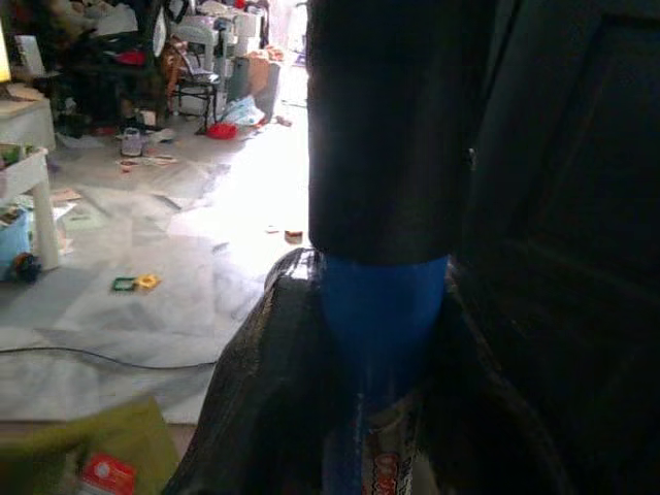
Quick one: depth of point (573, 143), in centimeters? 64.5 cm.
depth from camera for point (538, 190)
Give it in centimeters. 69.3 cm.
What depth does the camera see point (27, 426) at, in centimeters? 92.1 cm.
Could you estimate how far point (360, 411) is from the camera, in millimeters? 72 mm.
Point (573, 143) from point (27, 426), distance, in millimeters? 1216 mm.
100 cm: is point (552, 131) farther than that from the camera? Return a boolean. False
